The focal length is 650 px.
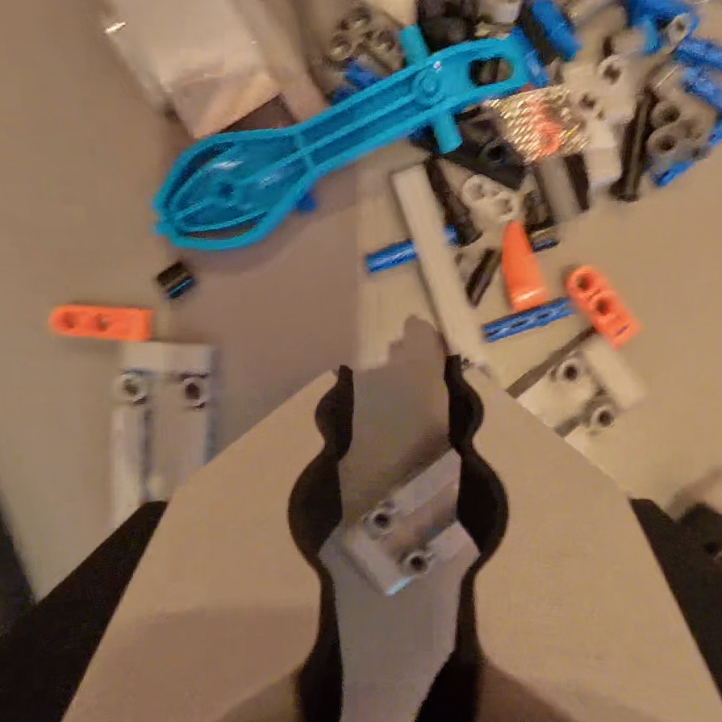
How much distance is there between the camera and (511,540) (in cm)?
8.3

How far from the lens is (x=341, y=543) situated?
0.181 metres

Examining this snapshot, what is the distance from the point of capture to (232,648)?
0.228 ft

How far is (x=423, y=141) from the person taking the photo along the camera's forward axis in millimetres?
170

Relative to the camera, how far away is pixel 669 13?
165 millimetres

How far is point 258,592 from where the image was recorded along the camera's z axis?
0.251 feet

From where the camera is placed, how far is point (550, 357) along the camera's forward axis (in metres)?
0.178

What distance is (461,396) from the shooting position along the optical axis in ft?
0.402

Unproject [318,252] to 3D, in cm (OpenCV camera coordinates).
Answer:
(-1.1, -2.8, 17.8)

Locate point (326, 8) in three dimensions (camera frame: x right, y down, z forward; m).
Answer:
(-0.008, -0.087, 0.175)

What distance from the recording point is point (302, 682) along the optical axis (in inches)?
2.61

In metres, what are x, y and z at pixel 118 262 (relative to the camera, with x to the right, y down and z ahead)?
(-0.063, -0.024, 0.180)
